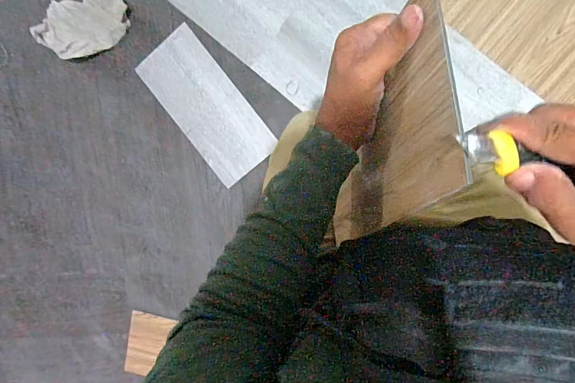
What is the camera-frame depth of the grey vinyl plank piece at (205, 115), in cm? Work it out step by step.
Edge pixels: (159, 45), (254, 167)
Actual size across the view ≈ 33.5 cm
Apparent size = √((254 - 159)² + (167 - 45)²) = 155 px
Focal length ≈ 360 px
Distance = focal length · actual size / apparent size = 360 · 33.5 / 155 = 77.8 cm
